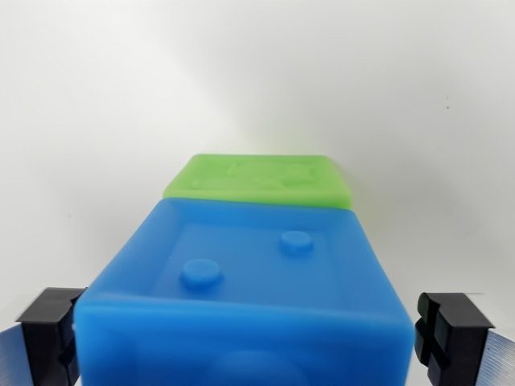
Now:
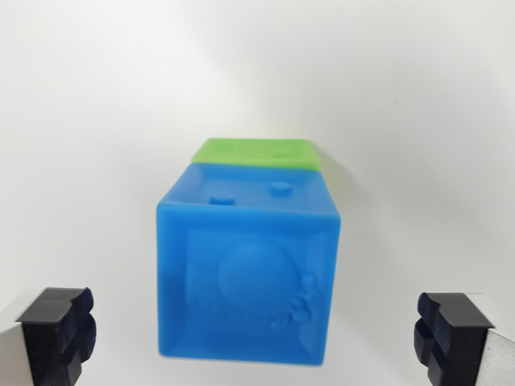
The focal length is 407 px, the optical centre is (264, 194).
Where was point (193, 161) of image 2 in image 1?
[166, 195]
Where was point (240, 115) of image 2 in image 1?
[236, 124]
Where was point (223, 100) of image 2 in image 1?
[213, 105]
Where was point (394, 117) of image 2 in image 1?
[440, 127]
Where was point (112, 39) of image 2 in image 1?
[64, 23]
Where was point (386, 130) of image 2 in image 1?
[429, 144]
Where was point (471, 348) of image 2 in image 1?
on the gripper
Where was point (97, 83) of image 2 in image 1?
[46, 81]
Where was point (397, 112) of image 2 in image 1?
[444, 120]
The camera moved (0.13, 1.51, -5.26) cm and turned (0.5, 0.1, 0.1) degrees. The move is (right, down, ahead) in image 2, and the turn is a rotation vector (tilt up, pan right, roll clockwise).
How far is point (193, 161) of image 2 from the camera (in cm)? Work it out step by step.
Match in image 1: (166, 195)
Lens distortion: small
Corrected for the turn = (166, 195) rotated by (-0.5, -0.1, -0.1) degrees = (165, 199)
Disparity in y = 199 - 161 = 38 px
Pixels from centre = 199 - 194 = 5 px
Depth = (focal length * move down - pixels from centre * move ahead) / disparity = (407 * 1.51 - 5 * (-5.26)) / 38 = (614.57 - (-26.3)) / 38 = 640.87 / 38 = 16.9 cm
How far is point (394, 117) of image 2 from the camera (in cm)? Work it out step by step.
Match in image 1: (440, 127)
Lens distortion: small
Corrected for the turn = (440, 127) rotated by (-0.5, -0.1, -0.1) degrees = (439, 130)
Disparity in x = 439 - 394 = 45 px
Pixels from centre = 439 - 264 = 175 px
Depth = (focal length * move right - pixels from centre * move ahead) / disparity = (407 * 0.13 - 175 * (-5.26)) / 45 = (52.91 - (-920.5)) / 45 = 973.41 / 45 = 21.6 cm
